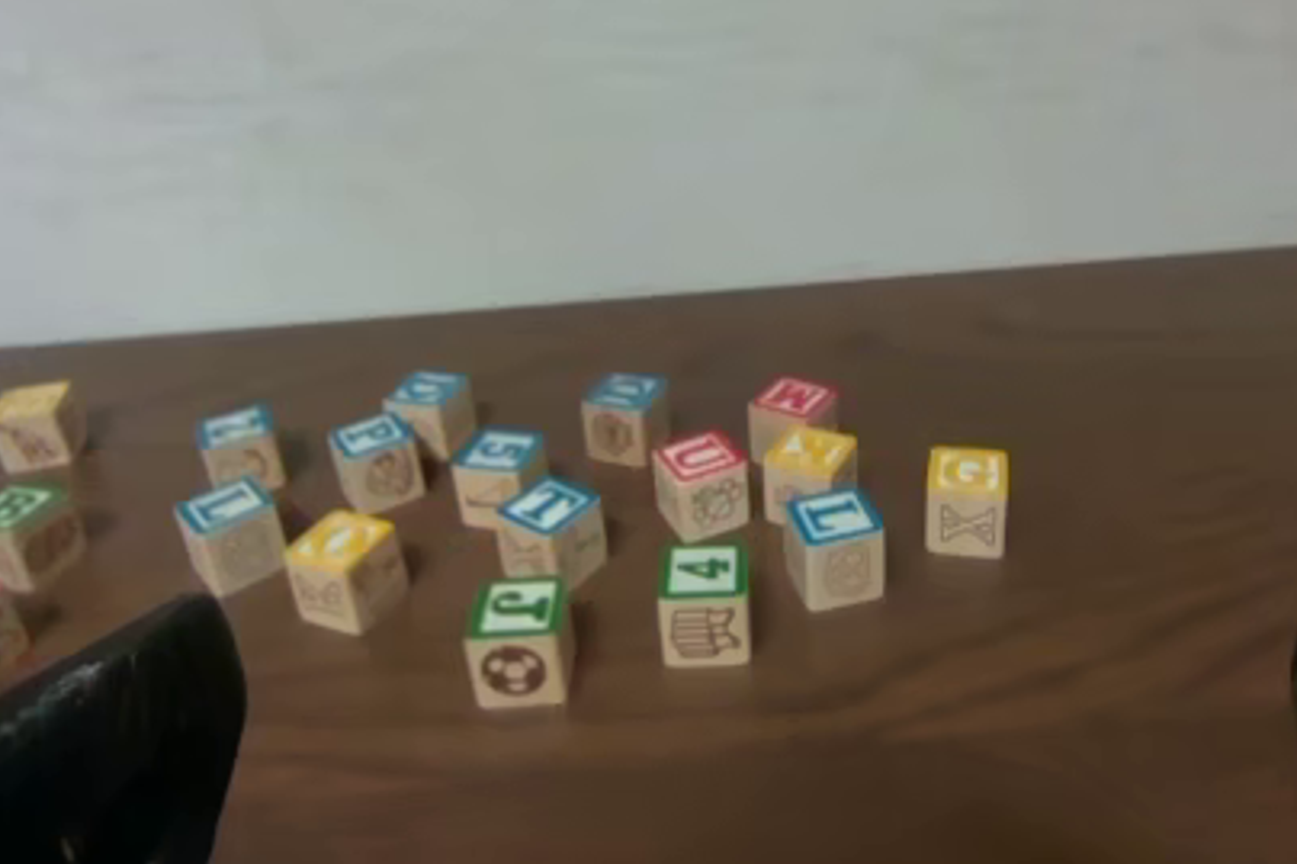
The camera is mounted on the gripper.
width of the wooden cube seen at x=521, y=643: 0.034 m
